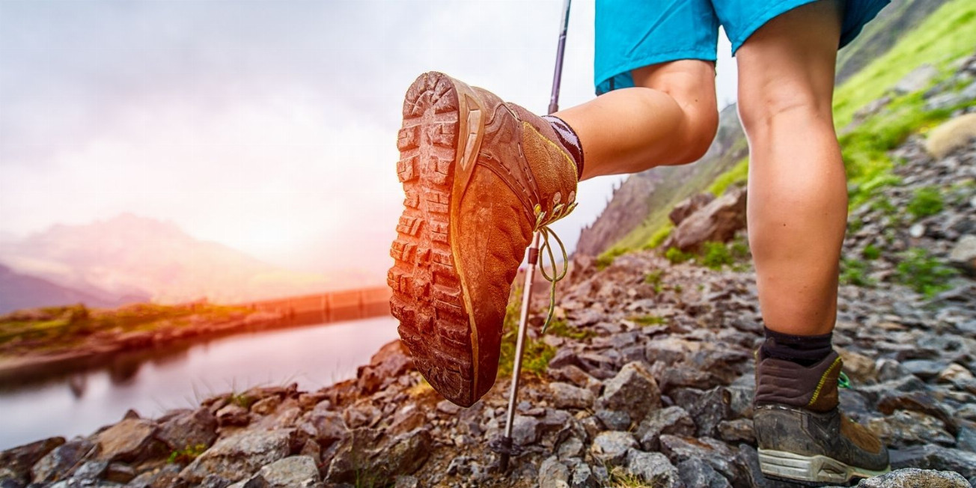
Estimate the camera's range to the shoe outsole at (430, 242). Report lengths in metres. Reply in plain English. Answer: About 0.422 m from the camera.
How long is the brown leather boot at (466, 224) please? Report lengths in metres. Reply in plain English. Answer: It measures roughly 0.288 m.
How long is the shoe outsole at (430, 242) in reality? Report lengths in metres. Reply in plain English. Answer: I'd put the shoe outsole at (430, 242) at 0.300 m.
distance from camera to the brown leather boot at (466, 224)? Report lengths in metres. Reply in plain English. Answer: It's 0.418 m away.
